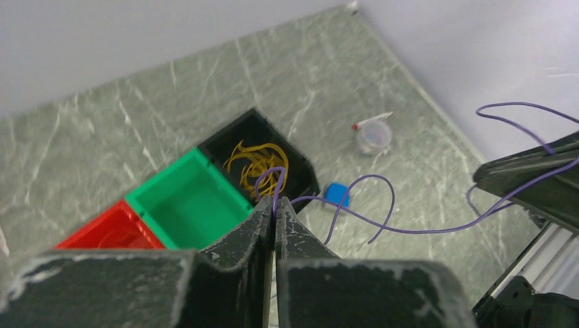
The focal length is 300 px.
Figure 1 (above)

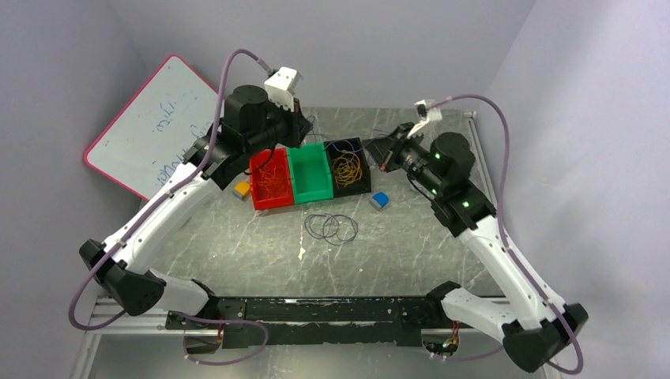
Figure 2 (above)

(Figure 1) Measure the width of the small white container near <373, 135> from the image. 7.3 cm.
